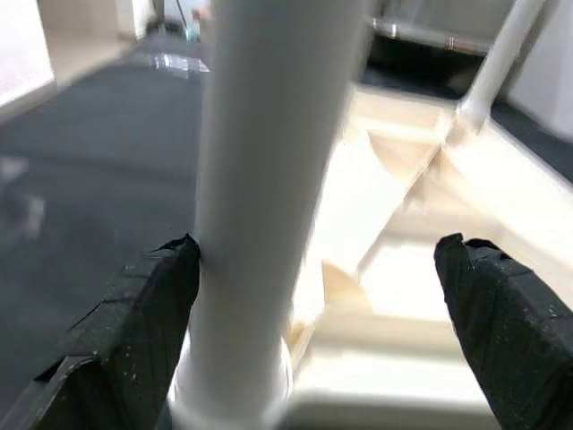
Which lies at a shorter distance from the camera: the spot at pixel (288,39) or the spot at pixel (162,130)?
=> The spot at pixel (288,39), by the look of it.
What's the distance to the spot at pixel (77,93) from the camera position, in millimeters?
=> Close to 492 mm.
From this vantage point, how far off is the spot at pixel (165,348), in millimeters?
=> Close to 77 mm.
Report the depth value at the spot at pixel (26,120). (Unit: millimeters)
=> I'd estimate 401 mm.
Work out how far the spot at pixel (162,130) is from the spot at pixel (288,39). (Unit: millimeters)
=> The distance is about 407 mm.
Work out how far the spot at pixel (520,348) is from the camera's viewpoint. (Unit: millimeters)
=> Roughly 68 mm from the viewpoint.
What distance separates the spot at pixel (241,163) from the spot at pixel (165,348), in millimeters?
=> Just about 45 mm.
